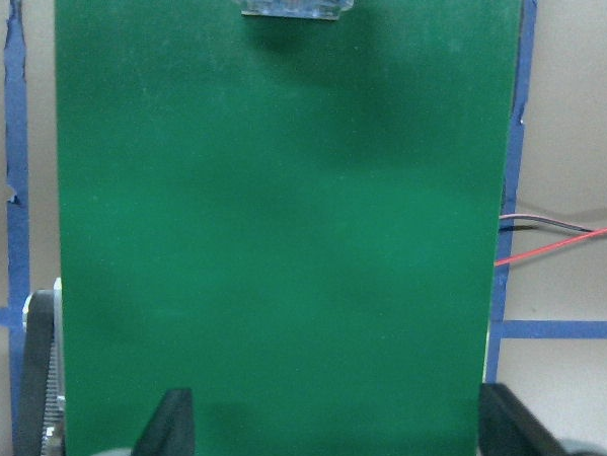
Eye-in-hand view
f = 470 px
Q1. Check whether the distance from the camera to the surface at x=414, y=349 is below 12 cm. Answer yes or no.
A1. no

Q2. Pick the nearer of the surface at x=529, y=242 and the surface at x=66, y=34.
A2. the surface at x=66, y=34

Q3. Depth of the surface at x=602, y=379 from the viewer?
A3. roughly 26 cm

